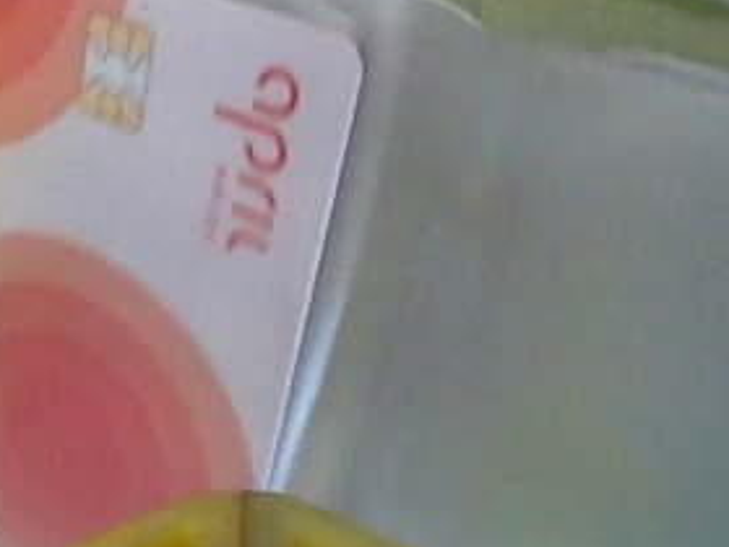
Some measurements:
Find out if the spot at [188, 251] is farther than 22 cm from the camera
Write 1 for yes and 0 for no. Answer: 0
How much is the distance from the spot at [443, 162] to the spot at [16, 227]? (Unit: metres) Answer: Approx. 0.059 m
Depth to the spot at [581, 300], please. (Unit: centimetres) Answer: Approx. 9.7 cm
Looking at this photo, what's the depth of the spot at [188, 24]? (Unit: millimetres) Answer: Approx. 106 mm
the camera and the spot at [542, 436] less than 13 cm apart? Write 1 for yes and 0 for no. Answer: 1
